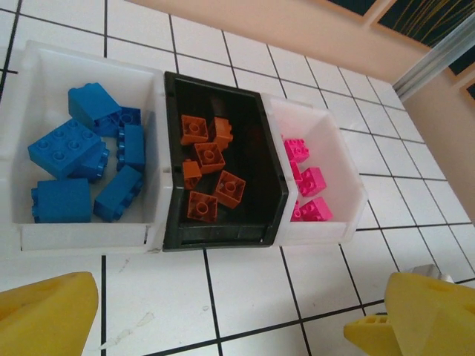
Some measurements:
Tell the distance of the fingers tips to the black container at column 248, row 225.

Around 20.8 cm.

How far is the orange-brown lego at column 230, row 187 laterally from where the fingertips are?

0.9 cm left.

Tell the distance of the fingers tips to the blue brick at column 61, row 151.

Around 21.6 cm.

Sideways adjustment for the blue lego at column 116, row 196?

11.2 cm left.

If the end effector travels 11 cm straight along where it's pointed, does it stop short of the blue lego at column 116, row 196? Reply YES or NO.

YES.

What's the approach-axis offset to the orange-brown lego at column 230, row 187 from the fingertips?

Around 23.6 cm.

